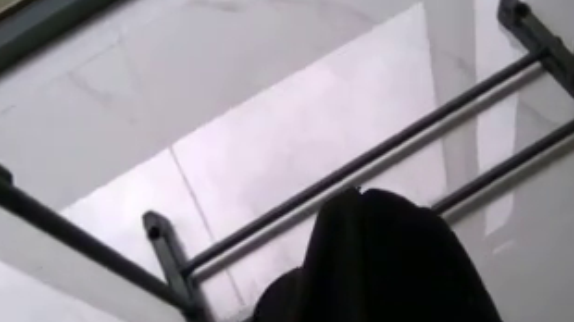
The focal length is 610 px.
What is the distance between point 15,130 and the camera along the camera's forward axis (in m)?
1.273

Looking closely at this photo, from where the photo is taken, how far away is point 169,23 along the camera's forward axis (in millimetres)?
1306

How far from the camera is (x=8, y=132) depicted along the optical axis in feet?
4.191

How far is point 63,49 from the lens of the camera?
1350 millimetres

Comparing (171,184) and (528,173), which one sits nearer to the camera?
(528,173)

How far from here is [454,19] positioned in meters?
1.115

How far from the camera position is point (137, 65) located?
1.271m

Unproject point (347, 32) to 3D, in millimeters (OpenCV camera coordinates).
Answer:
(115, -239, 1167)

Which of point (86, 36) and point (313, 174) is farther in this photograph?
point (86, 36)

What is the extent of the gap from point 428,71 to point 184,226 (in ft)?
1.668

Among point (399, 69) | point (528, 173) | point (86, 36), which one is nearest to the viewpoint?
point (528, 173)

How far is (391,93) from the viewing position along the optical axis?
107.4 centimetres

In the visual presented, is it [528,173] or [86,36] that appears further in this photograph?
[86,36]

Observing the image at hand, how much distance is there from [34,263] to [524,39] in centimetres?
95.4

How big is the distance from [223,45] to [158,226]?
1.347 ft

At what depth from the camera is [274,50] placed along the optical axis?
3.912 feet

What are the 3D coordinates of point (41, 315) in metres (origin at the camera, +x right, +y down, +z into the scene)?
(-0.430, 0.272, 1.046)

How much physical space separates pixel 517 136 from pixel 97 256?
667 mm

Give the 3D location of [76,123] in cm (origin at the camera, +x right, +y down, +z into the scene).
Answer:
(-42.1, -7.3, 124.1)

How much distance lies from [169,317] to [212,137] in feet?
1.117

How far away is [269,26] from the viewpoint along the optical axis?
122.7 centimetres

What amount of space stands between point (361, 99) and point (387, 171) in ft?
0.510

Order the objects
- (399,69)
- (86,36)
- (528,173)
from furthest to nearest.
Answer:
(86,36) > (399,69) > (528,173)
